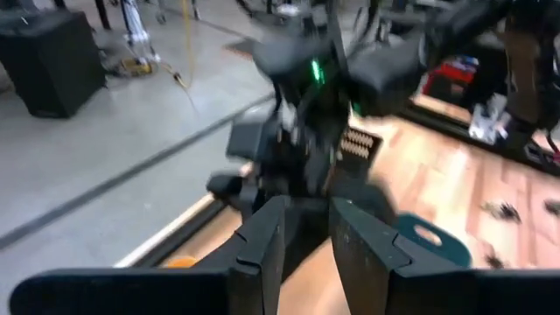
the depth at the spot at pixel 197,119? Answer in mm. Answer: Approximately 2141 mm.
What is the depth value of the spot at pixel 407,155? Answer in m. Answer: Roughly 0.584 m.
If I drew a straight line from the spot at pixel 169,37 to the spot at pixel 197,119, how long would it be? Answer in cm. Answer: It's about 186.5 cm.
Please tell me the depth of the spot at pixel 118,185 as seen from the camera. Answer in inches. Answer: It's 61.2 in away.
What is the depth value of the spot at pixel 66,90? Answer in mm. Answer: 1899 mm.
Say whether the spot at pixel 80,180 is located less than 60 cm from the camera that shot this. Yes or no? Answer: no
